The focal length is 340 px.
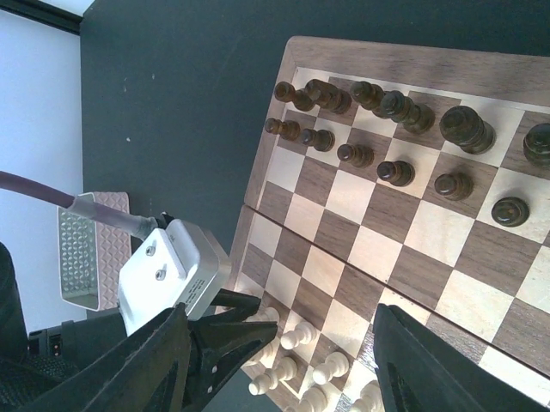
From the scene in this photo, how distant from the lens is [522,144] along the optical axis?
0.491 feet

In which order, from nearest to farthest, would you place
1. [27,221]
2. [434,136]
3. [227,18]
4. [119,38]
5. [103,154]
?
1. [434,136]
2. [227,18]
3. [119,38]
4. [103,154]
5. [27,221]

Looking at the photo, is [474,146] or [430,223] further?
[430,223]

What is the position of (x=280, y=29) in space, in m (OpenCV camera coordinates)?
(0.008, -0.160, 0.302)

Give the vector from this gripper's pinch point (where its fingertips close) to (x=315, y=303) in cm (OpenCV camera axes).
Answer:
(3.0, 3.8, 15.4)

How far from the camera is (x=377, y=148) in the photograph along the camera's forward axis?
21.7 centimetres

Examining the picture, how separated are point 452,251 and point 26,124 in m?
0.753

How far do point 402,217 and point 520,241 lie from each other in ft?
0.197

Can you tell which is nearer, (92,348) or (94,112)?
(92,348)

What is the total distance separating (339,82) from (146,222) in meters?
0.159

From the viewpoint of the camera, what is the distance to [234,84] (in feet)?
1.133

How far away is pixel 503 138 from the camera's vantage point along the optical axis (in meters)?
0.171

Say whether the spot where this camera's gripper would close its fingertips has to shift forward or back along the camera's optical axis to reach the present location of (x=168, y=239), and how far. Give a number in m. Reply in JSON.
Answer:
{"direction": "forward", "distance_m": 0.081}

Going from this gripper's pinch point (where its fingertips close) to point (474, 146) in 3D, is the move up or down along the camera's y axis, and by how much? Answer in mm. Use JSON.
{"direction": "up", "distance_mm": 64}

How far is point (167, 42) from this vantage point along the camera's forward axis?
43.2 centimetres

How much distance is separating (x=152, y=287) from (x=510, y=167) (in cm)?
19.3

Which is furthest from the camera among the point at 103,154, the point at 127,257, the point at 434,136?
the point at 103,154

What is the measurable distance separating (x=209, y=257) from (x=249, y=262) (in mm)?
130

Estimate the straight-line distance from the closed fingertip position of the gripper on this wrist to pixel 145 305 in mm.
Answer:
107

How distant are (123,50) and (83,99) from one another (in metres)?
0.176

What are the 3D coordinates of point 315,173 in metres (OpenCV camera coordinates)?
(0.033, -0.024, 0.249)

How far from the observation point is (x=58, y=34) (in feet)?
2.234

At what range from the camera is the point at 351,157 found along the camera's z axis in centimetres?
20.4

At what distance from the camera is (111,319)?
0.654ft

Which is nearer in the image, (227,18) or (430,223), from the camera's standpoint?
(430,223)

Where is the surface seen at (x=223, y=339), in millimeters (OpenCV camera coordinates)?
(-30, 83, 209)

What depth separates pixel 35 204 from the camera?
643mm
